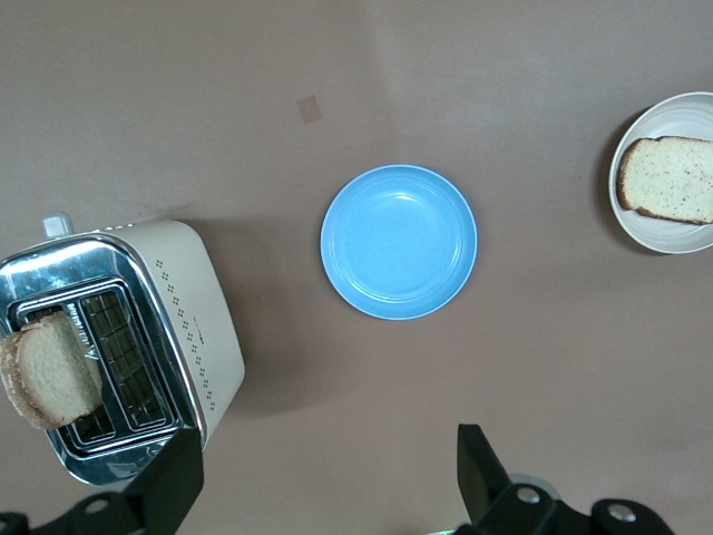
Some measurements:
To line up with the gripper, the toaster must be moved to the right in this image.
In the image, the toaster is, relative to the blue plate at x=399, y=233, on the left.
